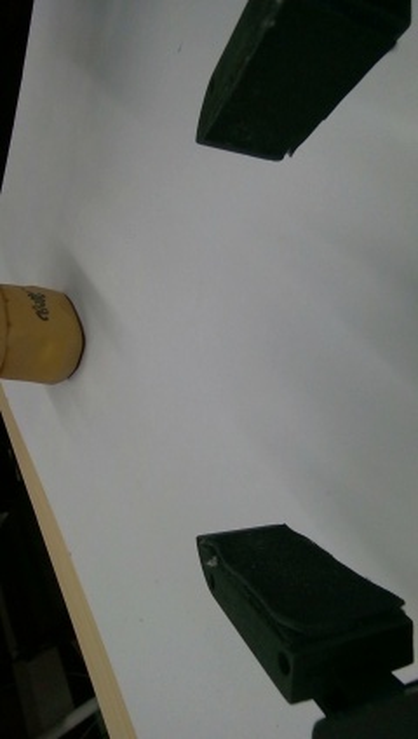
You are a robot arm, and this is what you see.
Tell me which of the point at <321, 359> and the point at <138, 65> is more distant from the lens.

point at <138, 65>

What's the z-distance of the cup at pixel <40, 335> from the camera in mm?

290

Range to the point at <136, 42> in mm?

258

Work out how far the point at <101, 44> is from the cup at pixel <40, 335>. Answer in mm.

230

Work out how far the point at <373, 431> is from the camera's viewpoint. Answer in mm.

148

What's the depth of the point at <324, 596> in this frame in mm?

70

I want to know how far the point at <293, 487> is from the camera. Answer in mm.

175

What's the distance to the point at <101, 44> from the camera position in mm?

291

